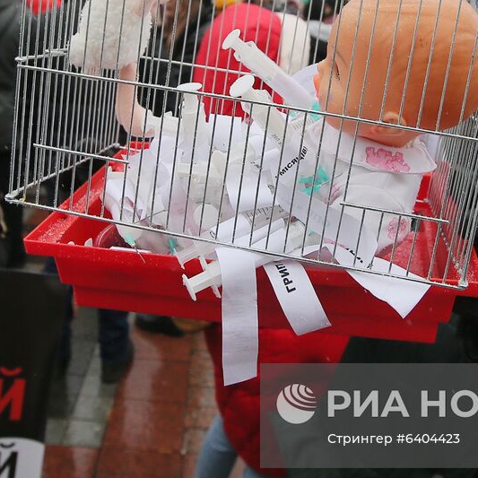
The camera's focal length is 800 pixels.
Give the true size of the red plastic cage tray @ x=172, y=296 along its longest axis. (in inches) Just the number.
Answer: 16.3
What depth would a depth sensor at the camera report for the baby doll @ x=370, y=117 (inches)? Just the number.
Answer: 28.1
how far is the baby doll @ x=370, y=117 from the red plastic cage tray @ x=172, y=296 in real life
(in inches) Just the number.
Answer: 9.7
